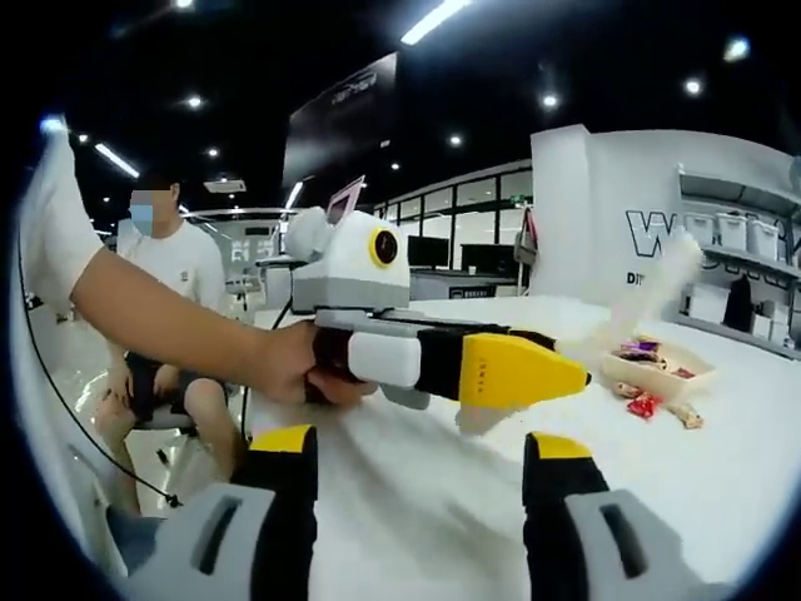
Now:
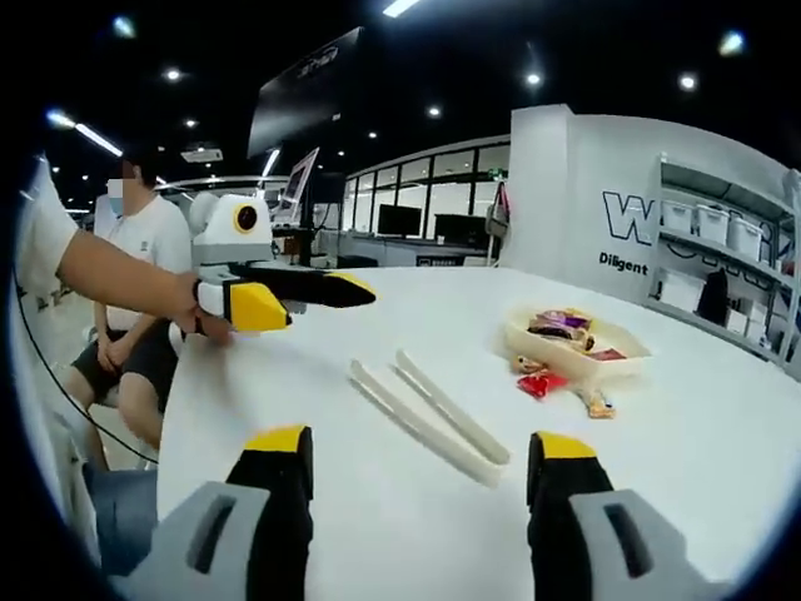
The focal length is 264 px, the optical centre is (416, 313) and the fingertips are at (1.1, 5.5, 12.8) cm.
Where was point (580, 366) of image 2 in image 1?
[669, 385]
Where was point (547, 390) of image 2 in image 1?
[653, 410]
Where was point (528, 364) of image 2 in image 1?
[629, 390]
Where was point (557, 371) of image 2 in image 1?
[652, 392]
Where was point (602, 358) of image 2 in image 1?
[684, 377]
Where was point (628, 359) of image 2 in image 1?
[701, 375]
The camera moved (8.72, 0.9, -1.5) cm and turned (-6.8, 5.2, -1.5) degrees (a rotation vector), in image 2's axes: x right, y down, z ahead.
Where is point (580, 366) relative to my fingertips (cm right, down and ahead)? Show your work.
Match in image 1: (669, 385)
Lens distortion: too large to triangulate
Depth by eye ≈ 20.5 cm
Right of the camera ≈ 15.0 cm
Down from the camera ≈ 4.8 cm
Offset = (right, down, depth) − fingertips = (15.0, 4.8, 20.5) − (1.1, 5.5, 12.8) = (13.9, -0.7, 7.7) cm
If I closed now, would that point be between the fingertips? no
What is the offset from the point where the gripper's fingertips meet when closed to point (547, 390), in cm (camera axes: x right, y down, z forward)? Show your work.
Match in image 1: (653, 410)
Lens distortion: too large to triangulate
Depth by eye ≈ 19.6 cm
Right of the camera ≈ 11.1 cm
Down from the camera ≈ 6.4 cm
Offset = (right, down, depth) − fingertips = (11.1, 6.4, 19.6) − (1.1, 5.5, 12.8) = (10.0, 0.9, 6.8) cm
If I closed now, would that point be between the fingertips? no
